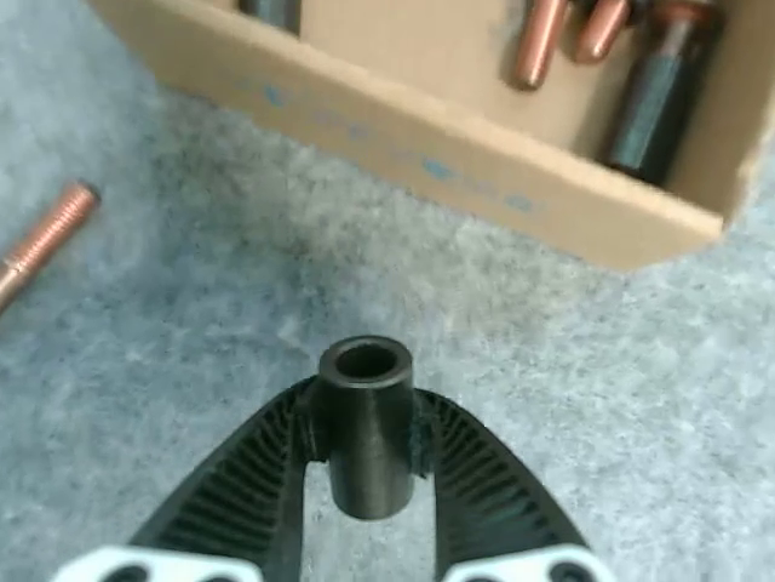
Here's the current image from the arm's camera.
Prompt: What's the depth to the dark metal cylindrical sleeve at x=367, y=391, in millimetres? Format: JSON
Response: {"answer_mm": 104}

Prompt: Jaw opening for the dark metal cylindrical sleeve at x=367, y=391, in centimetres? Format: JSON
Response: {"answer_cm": 1.7}

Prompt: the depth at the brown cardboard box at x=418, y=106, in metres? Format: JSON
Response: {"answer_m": 0.113}

